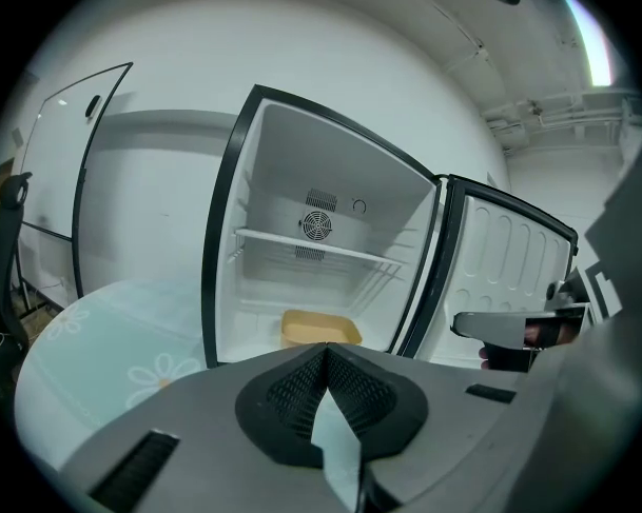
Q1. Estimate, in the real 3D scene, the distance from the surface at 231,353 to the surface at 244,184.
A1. 28.8cm.

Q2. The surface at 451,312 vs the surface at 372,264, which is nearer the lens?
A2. The surface at 451,312.

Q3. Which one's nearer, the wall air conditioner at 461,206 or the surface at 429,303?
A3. I don't see a wall air conditioner.

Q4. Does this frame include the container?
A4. Yes.

